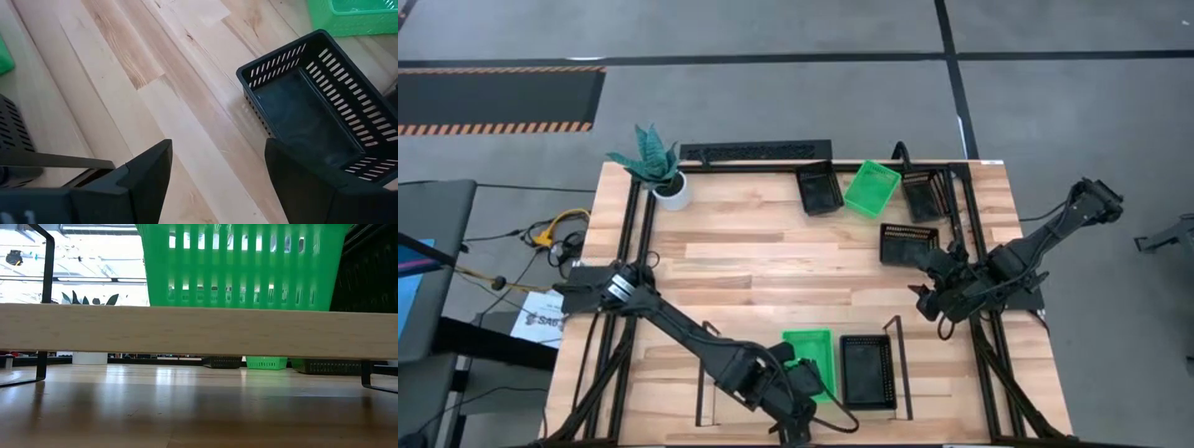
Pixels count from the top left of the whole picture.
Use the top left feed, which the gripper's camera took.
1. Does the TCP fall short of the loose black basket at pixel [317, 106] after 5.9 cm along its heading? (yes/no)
yes
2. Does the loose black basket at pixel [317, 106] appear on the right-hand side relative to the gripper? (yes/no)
yes
